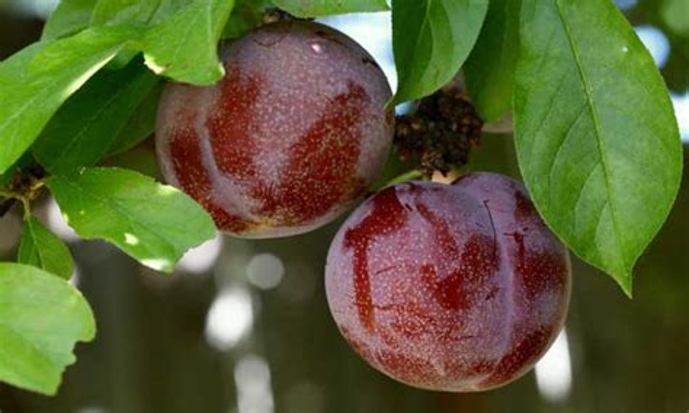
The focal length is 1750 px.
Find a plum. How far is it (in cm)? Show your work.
Pixel: (448, 284)
Opposite edges: (326, 275), (567, 290)
Span in the image = √((567 - 326)² + (290 - 275)²) = 241 px
Real span ≈ 5.4 cm
Depth = focal length · real span / span in the image = 1750 · 5.4 / 241 = 39.2 cm
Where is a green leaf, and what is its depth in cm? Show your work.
Pixel: (133, 214)
Opposite edges: (48, 185), (208, 239)
Span in the image = √((208 - 48)² + (239 - 185)²) = 169 px
Real span ≈ 3.5 cm
Depth = focal length · real span / span in the image = 1750 · 3.5 / 169 = 36.2 cm
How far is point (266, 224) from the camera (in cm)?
39.6
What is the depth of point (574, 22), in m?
0.378
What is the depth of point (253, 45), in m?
0.387
